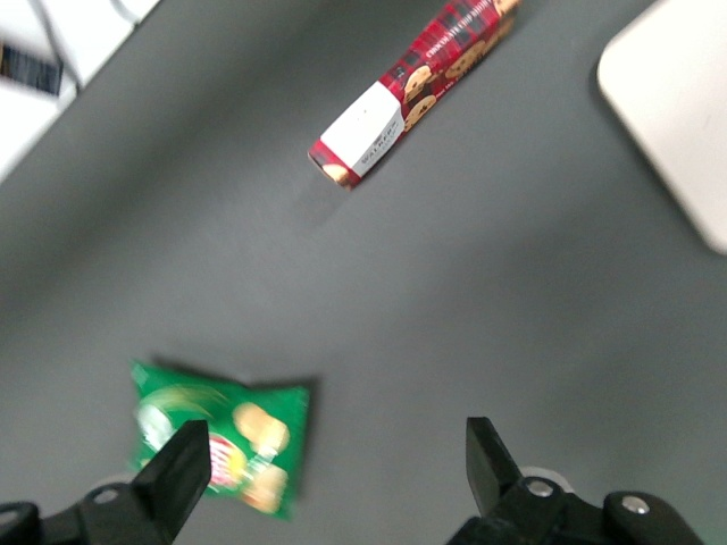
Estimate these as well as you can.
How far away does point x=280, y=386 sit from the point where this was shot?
approx. 53.4 centimetres

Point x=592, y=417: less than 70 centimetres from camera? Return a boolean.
true

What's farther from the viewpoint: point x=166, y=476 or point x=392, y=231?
point x=392, y=231

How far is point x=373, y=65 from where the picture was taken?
approx. 46.9 centimetres

